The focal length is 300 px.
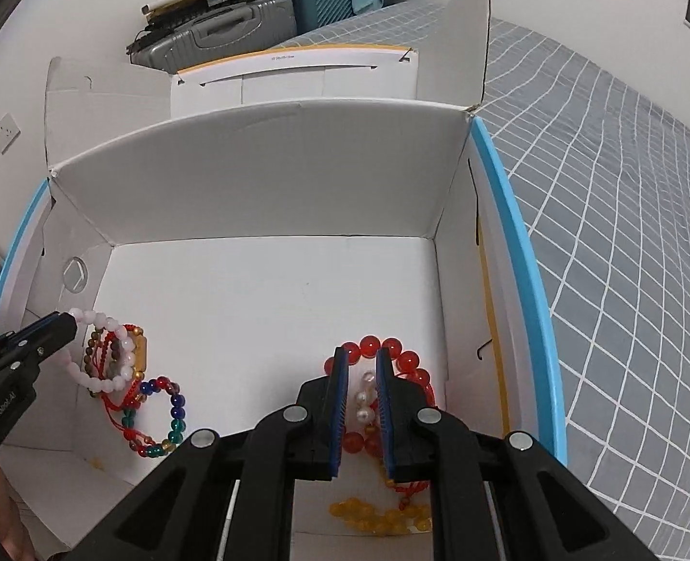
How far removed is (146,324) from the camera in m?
0.21

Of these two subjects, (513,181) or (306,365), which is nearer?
(306,365)

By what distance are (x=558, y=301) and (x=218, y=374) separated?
269 millimetres

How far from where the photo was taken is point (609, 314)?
0.19 m

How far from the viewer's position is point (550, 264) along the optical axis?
0.22 meters

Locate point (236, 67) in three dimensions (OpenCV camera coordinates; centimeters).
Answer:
(-14.9, -27.9, 29.9)

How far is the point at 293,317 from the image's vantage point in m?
0.20

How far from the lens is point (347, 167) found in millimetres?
172

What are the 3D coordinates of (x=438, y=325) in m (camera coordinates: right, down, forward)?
(0.064, 0.031, 0.196)

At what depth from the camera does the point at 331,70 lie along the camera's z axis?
11.90 inches

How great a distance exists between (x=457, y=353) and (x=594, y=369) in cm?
13.3

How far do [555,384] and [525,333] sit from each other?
20 mm

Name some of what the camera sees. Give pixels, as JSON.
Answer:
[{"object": "grey checked cover", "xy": [646, 260]}, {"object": "multicolored bead string", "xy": [164, 419]}, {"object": "red bead bracelet", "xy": [395, 352]}]

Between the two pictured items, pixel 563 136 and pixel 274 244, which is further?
pixel 563 136

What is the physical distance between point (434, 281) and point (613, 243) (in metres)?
0.24

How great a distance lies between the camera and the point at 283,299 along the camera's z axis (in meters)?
0.21

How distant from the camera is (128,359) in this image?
188mm

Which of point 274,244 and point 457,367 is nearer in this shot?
point 457,367
